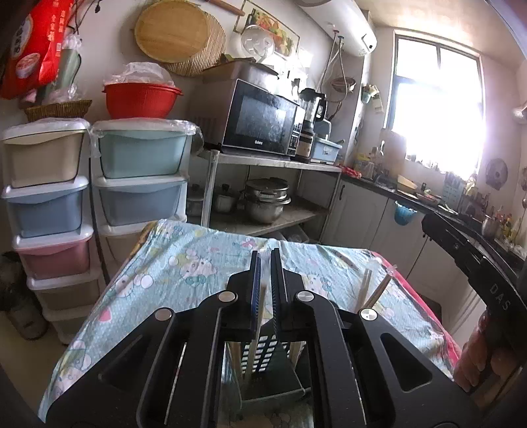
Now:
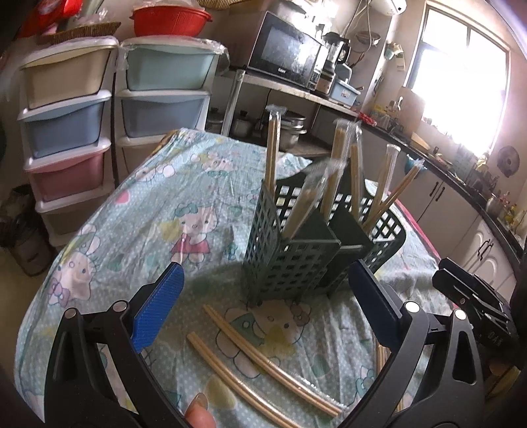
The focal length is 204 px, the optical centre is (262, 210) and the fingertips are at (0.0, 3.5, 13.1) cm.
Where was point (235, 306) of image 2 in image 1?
[218, 423]
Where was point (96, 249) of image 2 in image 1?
[89, 365]
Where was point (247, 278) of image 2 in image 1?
[228, 396]
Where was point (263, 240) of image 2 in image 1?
[237, 375]
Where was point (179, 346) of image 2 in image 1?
out of view
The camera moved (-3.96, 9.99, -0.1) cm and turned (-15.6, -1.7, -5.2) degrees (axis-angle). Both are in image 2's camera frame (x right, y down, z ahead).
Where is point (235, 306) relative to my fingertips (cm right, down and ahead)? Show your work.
Match in image 1: (218, 423)
Lens distortion: too large to triangulate
Depth ≈ 20.3 cm
Right of the camera ≈ -3.0 cm
Down from the camera ≈ 10.5 cm
Offset = (right, down, depth) - fingertips = (-3.0, 10.5, 20.3) - (0.0, 3.5, 13.1) = (-3.0, 7.0, 7.2) cm
If I closed now, would that point be between the fingertips? no
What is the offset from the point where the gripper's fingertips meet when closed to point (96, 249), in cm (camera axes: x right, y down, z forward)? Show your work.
Match in image 1: (89, 365)
Lens distortion: too large to triangulate
Depth ≈ 19.5 cm
Right of the camera ≈ -21.6 cm
Down from the camera ≈ 5.1 cm
Offset = (right, down, depth) - fingertips = (-21.6, 5.1, 19.5) - (0.0, 3.5, 13.1) = (-21.6, 1.6, 6.4) cm
If I closed now, would that point be between the fingertips? no
